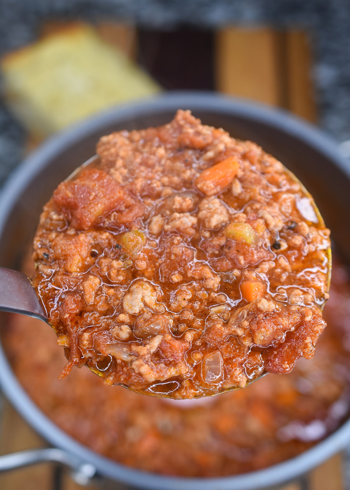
Let me know the depth of the surface at (213, 366). I need it in cm. Format: JSON
Answer:
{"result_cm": 18.8}
Say how far the diced tomato chunk at (94, 200) is from the orange vegetable bit at (217, 176). I need it in cm. Format: JSON
Answer:
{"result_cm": 3.9}
How much distance separates the camera from the diced tomato chunk at (94, 200) in cm? Format: JSON
Answer:
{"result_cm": 19.9}
